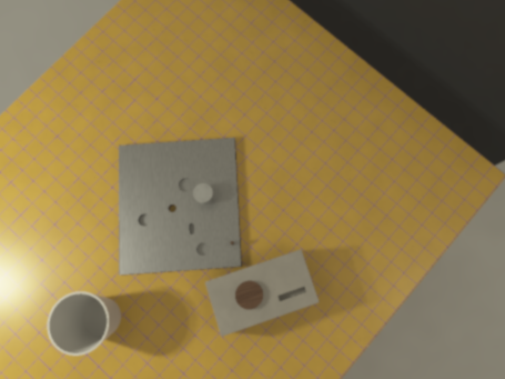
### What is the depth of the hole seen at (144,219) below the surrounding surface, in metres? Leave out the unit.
0.007

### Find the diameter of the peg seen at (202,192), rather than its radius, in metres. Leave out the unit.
0.032

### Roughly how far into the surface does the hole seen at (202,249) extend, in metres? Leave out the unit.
0.006

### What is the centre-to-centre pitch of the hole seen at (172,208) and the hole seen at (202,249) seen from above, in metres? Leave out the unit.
0.086

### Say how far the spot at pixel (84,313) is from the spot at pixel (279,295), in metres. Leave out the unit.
0.320

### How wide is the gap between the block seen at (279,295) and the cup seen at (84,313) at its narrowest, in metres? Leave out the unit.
0.143

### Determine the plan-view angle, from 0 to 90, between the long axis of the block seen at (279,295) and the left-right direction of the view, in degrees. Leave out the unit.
18

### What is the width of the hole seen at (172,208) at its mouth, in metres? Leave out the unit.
0.014

